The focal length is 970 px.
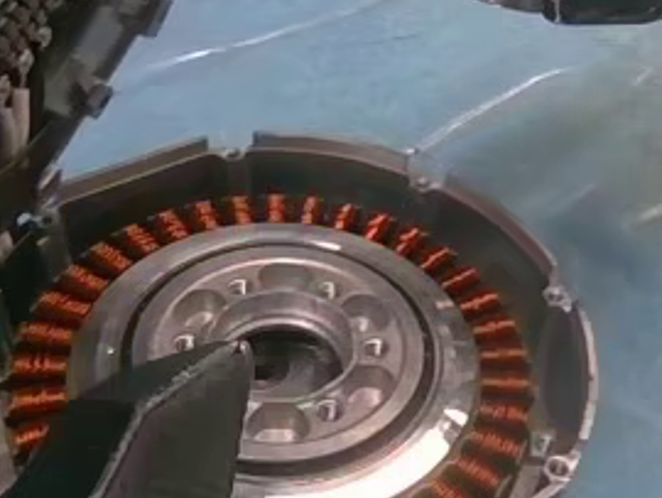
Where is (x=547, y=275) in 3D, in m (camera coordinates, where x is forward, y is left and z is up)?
(0.155, -0.036, -0.005)

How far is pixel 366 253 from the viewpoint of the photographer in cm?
16.3

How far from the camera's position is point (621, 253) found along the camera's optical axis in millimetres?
206

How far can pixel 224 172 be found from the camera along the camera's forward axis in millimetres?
174

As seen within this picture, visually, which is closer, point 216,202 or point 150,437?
point 150,437

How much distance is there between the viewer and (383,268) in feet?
0.525

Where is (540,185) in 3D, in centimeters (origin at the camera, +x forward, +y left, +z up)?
(22.4, -5.0, 1.5)

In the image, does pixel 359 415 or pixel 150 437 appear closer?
pixel 150 437

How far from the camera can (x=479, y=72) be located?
0.261 m

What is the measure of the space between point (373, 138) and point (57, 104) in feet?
0.337

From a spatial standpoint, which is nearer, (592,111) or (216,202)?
(216,202)

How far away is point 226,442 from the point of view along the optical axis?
3.73 inches

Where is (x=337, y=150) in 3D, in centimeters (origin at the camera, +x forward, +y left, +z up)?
(17.4, -0.2, 1.7)

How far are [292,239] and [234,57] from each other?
110mm

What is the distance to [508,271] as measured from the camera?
161mm

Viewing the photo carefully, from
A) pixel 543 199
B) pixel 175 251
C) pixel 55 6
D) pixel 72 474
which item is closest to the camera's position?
pixel 72 474

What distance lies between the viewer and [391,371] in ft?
0.472

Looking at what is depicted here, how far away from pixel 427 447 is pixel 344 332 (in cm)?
2.5

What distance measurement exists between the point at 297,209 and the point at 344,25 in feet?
0.389

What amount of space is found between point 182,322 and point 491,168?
0.337 ft

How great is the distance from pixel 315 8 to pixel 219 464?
0.210 meters

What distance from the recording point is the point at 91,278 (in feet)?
0.509

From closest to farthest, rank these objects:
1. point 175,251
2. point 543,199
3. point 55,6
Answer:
point 55,6, point 175,251, point 543,199
